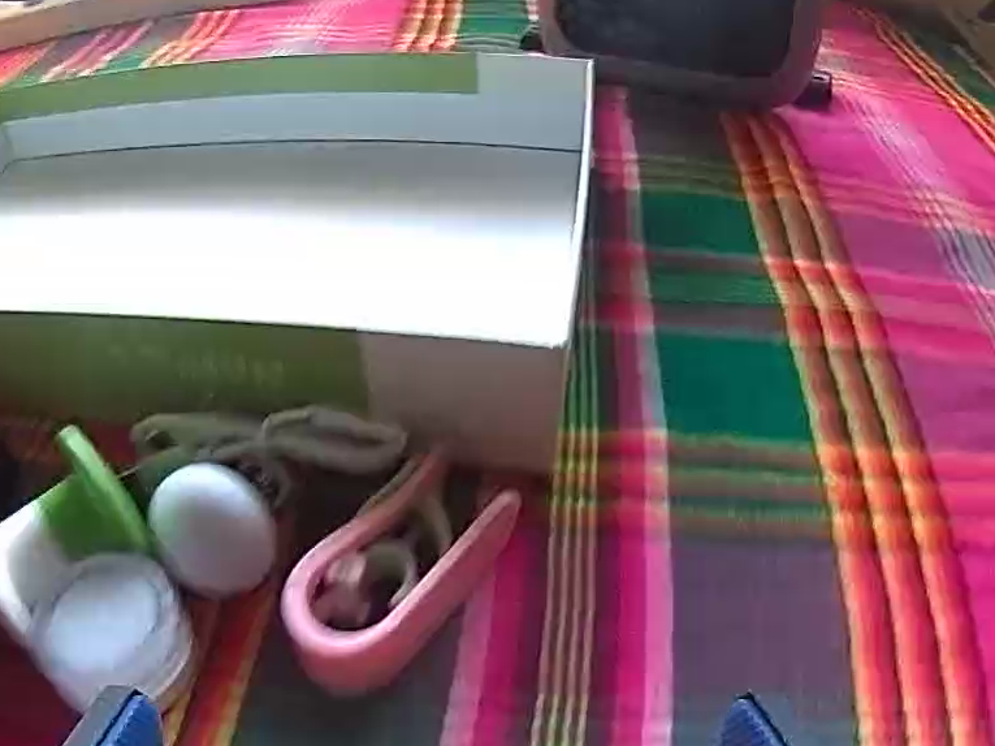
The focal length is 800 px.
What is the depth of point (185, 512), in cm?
14.0
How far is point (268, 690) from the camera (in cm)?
13.9
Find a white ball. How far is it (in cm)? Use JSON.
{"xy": [212, 524], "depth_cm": 14.1}
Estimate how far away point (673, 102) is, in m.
0.285
